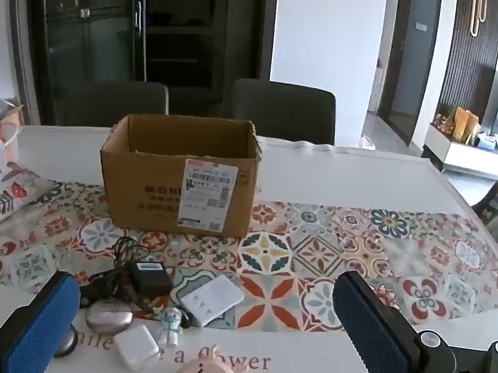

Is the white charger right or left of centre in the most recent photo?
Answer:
left
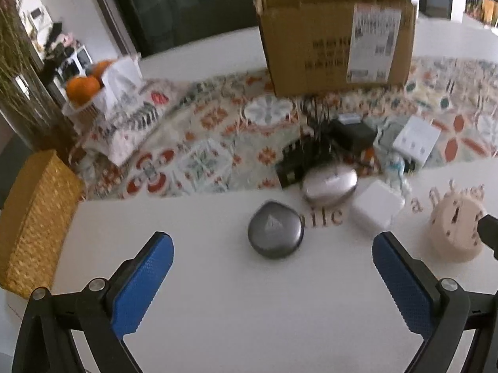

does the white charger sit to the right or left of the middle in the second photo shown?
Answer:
right
